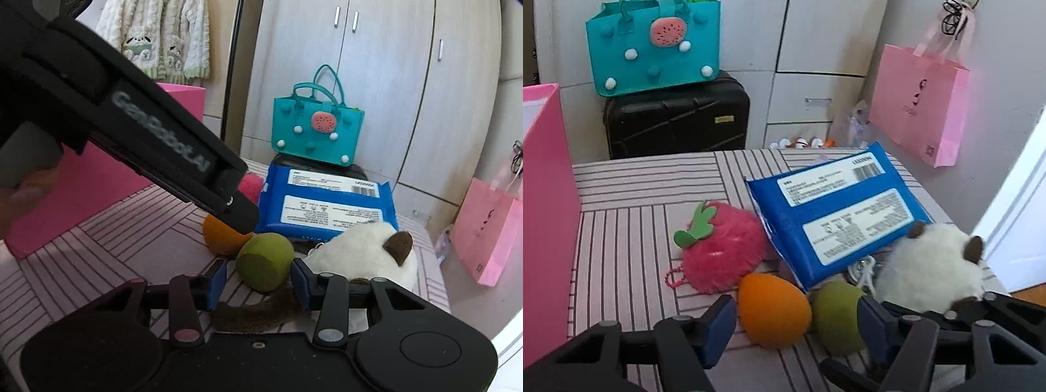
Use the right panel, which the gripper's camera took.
A grasp on the fluffy pink strawberry plush near 724,253 requires a jaw opening of about 6.0 centimeters.
The direct distance between the striped cloth near 633,234 and the glossy blue wipes pack near 837,216 works out to 15.2 centimeters.
